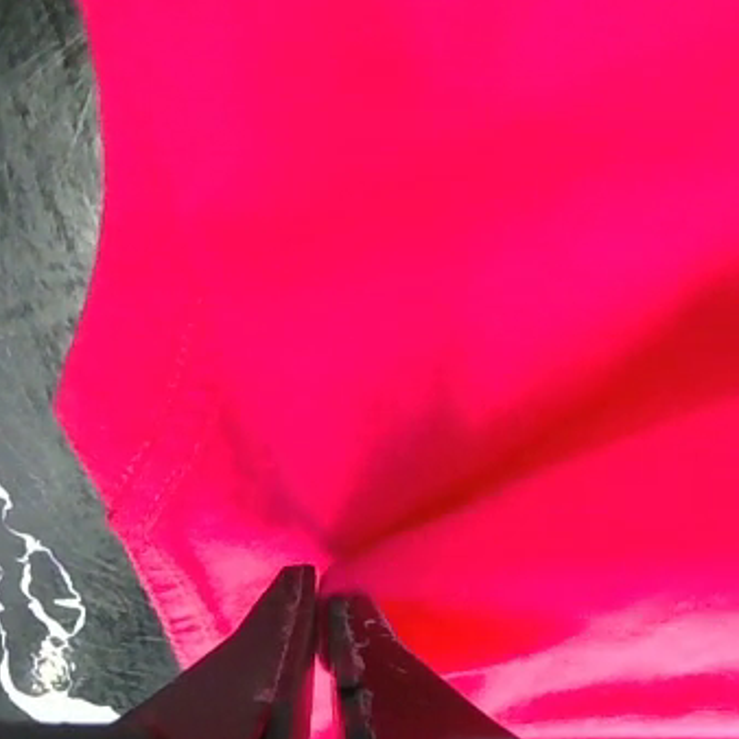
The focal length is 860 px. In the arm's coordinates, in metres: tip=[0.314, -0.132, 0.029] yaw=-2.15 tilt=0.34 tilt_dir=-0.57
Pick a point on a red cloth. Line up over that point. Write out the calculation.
Red cloth: at (554, 298)
Going straight down, the gripper lands at: (320, 597)
Gap right in the picture ≈ 0.038 m
Gap up in the picture ≈ 0.048 m
Picture right, in the arm's axes = (cos(yaw), sin(yaw)) = (cos(-2.15), sin(-2.15)) = (-0.547, -0.837)
Picture up, in the arm's axes = (-sin(yaw), cos(yaw)) = (0.837, -0.547)
Move = gap right * picture right + gap up * picture up = 0.038 * (-0.547, -0.837) + 0.048 * (0.837, -0.547) = (0.019, -0.058) m
Goal = tip + move = (0.314, -0.132) + (0.019, -0.058) = (0.333, -0.190) m
Length of the move = sqrt(0.019^2 + (-0.058)^2) = 0.061 m
Lined up before moving (within 0.02 m)? 0.061 >= 0.02, so no
